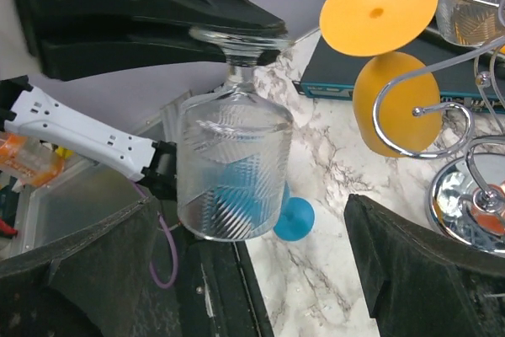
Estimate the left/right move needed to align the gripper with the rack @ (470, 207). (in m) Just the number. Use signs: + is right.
0.27
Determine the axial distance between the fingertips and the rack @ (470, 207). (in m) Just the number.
0.15
